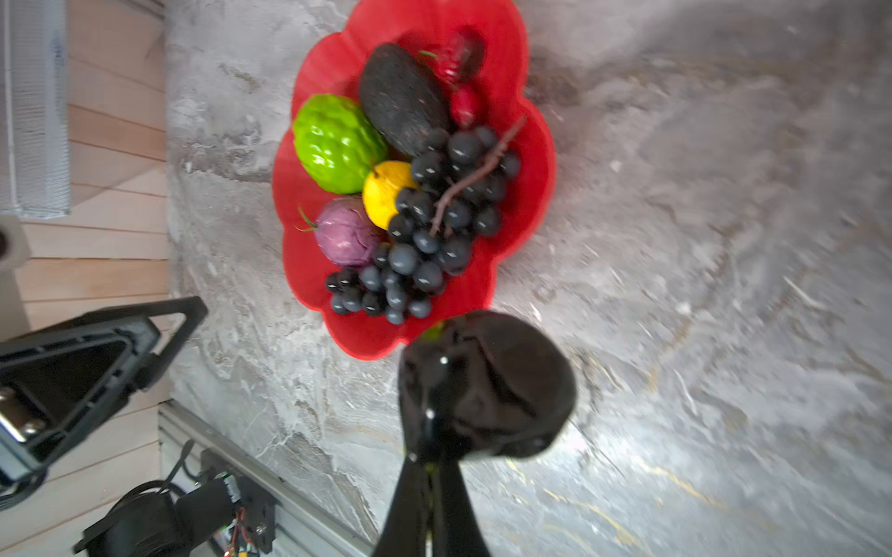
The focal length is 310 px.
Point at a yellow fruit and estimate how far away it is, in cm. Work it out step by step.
Position in the image: (388, 178)
Opposite edges: (368, 214), (407, 162)
Size in pixels = √((407 - 368)² + (214 - 162)²) = 65 px
Actual size ≈ 4.6 cm
Distance from the camera = focal length · actual size / size in pixels = 310 · 4.6 / 65 = 21.9 cm
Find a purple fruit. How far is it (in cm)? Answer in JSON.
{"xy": [348, 236], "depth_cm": 24.8}
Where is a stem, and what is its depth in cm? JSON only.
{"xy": [497, 152], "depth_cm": 17.2}
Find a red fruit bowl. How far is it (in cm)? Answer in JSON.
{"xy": [416, 24], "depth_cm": 22.4}
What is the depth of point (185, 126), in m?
0.528
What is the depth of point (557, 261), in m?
0.209
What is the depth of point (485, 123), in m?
0.216
